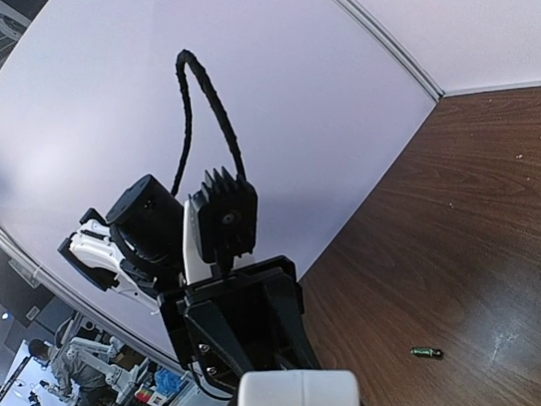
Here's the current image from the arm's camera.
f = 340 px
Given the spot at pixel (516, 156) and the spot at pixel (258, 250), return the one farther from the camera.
spot at pixel (258, 250)

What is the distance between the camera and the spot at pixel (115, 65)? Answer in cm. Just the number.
68.9

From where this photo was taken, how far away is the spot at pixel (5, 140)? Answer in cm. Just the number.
66.1

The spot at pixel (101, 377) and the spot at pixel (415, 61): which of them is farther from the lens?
spot at pixel (101, 377)

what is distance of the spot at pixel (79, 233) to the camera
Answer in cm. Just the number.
45.9

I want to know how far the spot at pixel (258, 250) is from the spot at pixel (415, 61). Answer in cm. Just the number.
62.9

